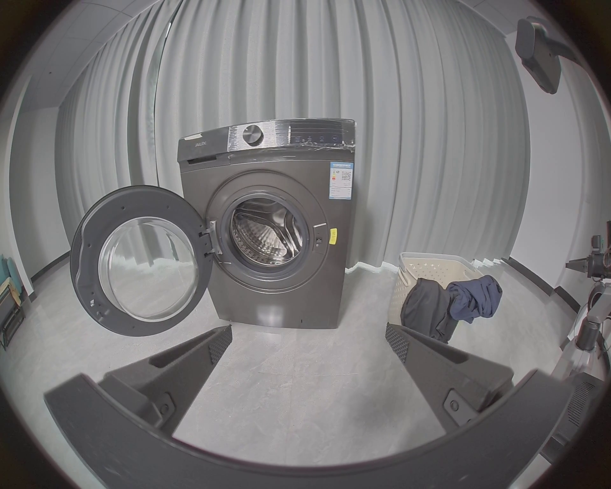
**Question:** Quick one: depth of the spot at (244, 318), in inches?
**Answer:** It's about 28.7 in away.

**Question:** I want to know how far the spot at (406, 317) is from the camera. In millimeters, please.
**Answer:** About 514 mm.

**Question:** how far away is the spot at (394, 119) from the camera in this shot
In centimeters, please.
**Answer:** Around 80.2 cm.

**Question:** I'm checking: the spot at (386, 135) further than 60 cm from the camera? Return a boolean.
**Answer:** true

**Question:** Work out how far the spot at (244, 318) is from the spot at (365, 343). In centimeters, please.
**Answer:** I get 57.5 cm.

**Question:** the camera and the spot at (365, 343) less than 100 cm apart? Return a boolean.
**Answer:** true

